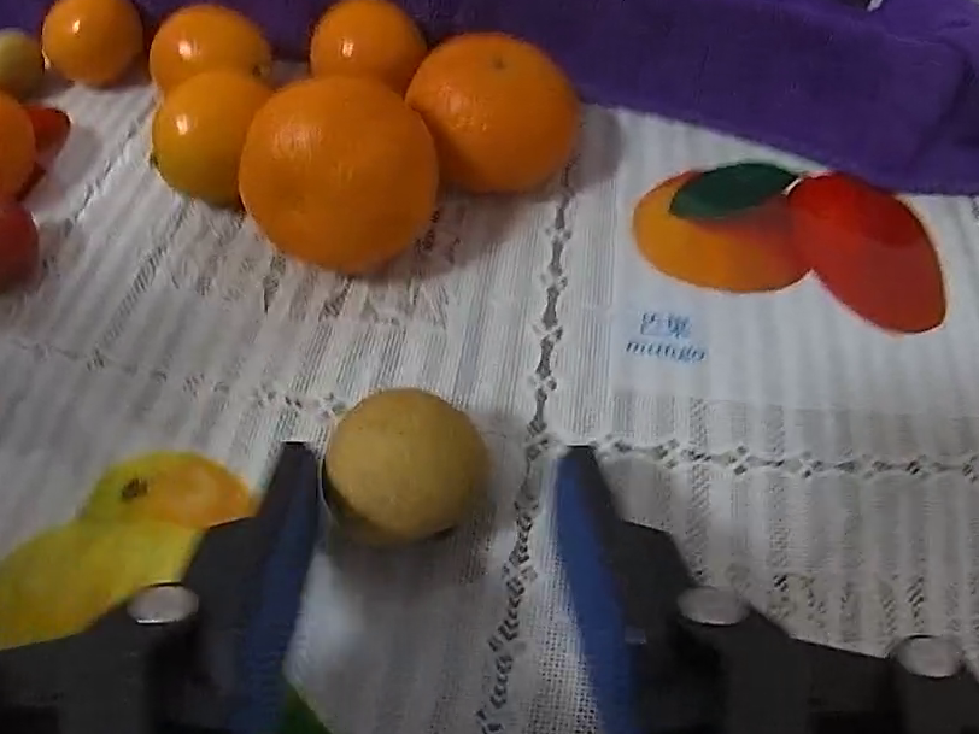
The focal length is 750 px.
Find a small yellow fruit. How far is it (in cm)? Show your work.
Location: (408, 467)
Endpoints: (394, 390), (419, 542)
Size in pixels = √((419 - 394)² + (542 - 390)²) = 154 px
Real size ≈ 2.5 cm
Distance = focal length × real size / size in pixels = 750 × 2.5 / 154 = 12.2 cm
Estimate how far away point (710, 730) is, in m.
0.061
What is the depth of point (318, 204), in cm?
14.5
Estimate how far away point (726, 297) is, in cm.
15.6
